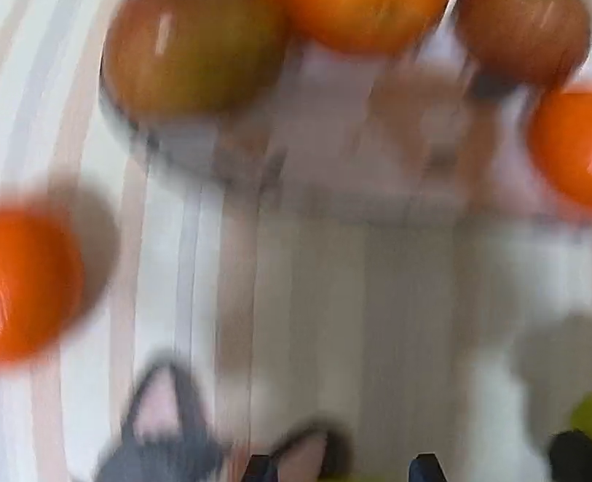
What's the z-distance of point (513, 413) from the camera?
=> 16.9 centimeters.
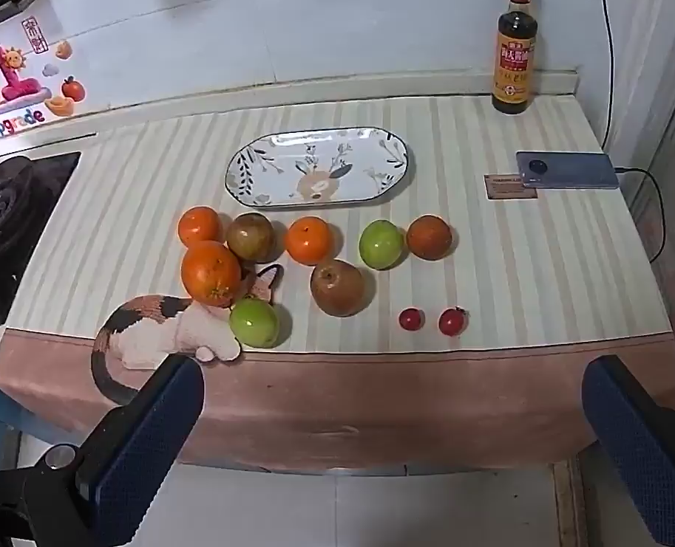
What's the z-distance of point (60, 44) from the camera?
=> 68.2 centimeters.
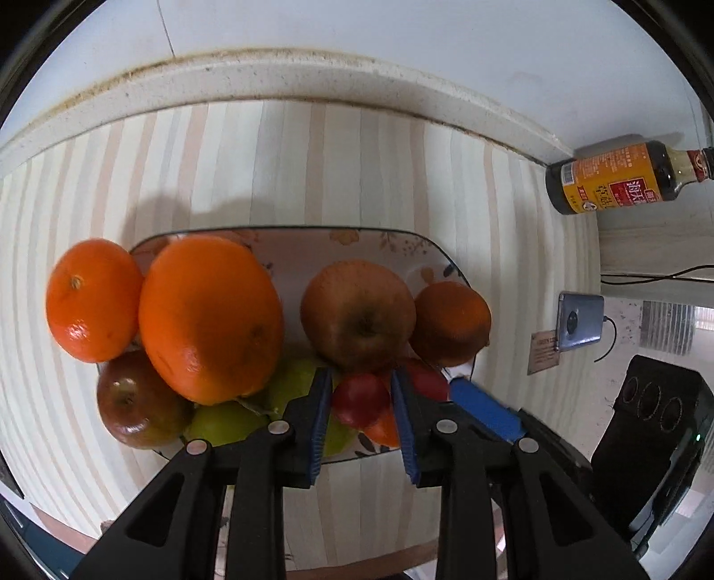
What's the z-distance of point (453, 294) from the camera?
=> 15.6 centimeters.
